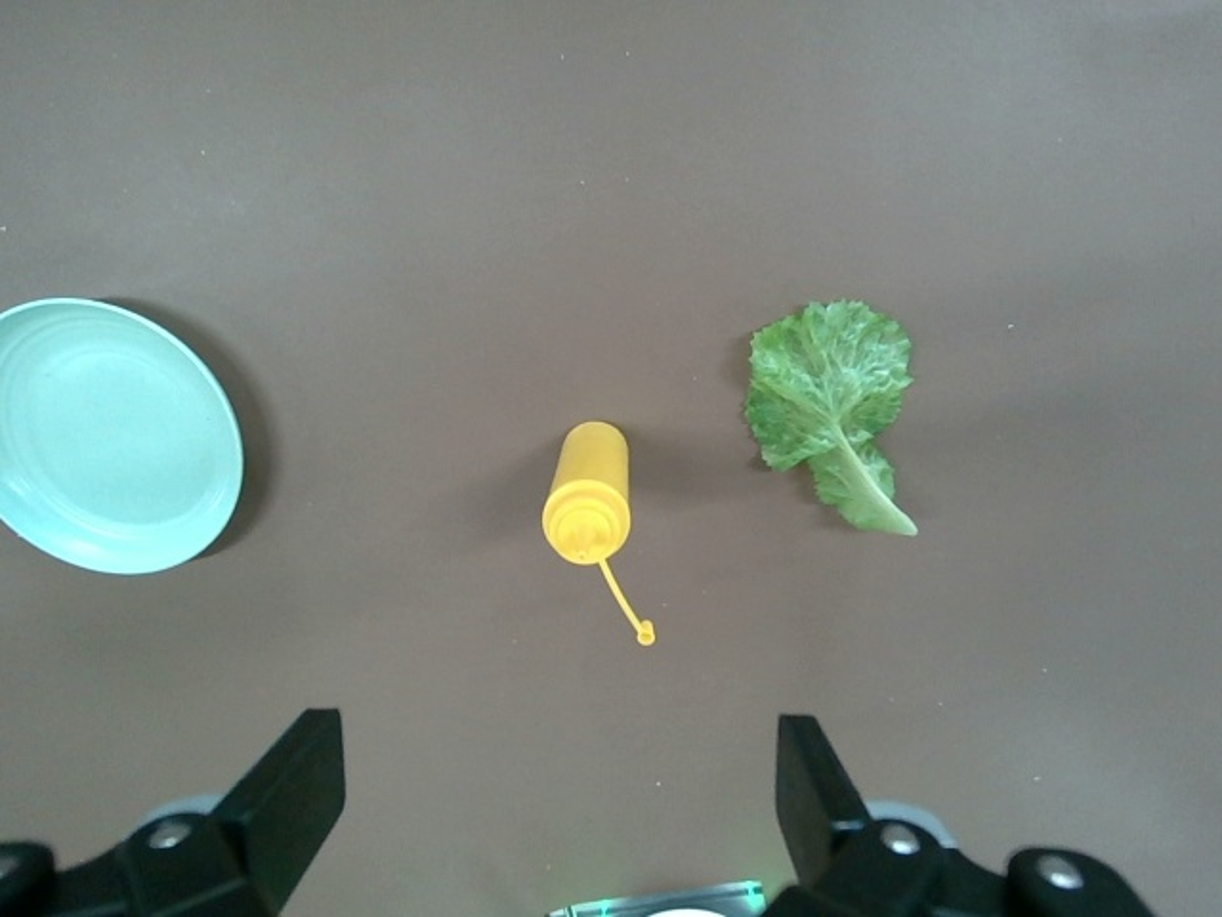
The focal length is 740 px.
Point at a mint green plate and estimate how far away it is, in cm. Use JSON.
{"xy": [105, 436], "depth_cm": 52.5}
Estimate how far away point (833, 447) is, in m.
0.501
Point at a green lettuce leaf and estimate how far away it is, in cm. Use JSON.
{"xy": [831, 400], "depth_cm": 49.4}
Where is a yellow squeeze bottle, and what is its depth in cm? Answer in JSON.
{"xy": [587, 493], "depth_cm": 39.1}
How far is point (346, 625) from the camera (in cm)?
57.8
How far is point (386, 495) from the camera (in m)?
0.542
